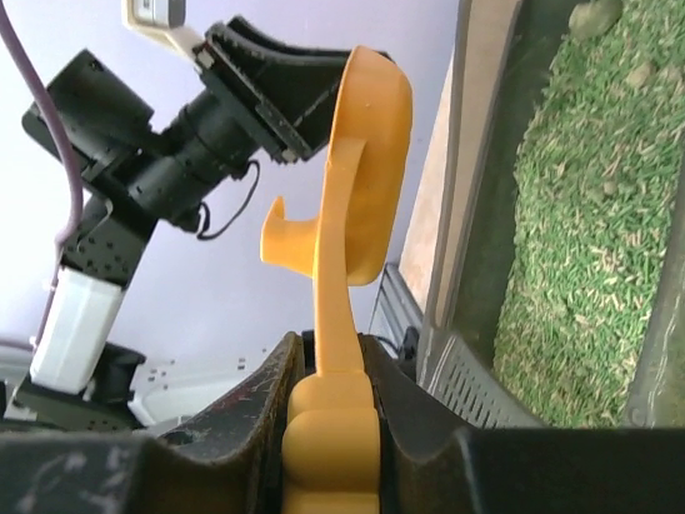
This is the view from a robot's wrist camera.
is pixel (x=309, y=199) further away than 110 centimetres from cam no
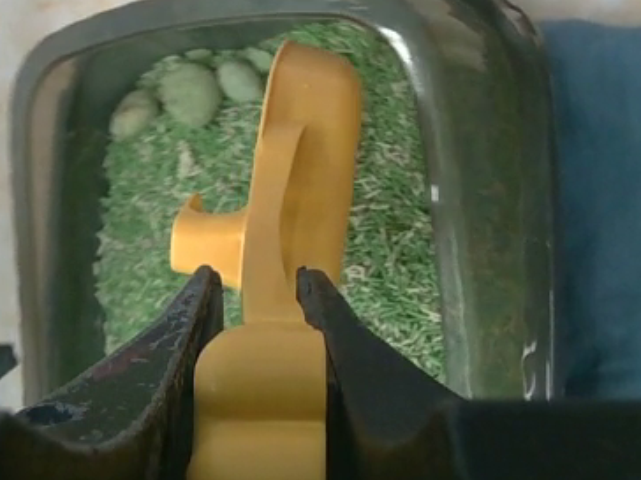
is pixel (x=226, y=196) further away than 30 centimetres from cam yes
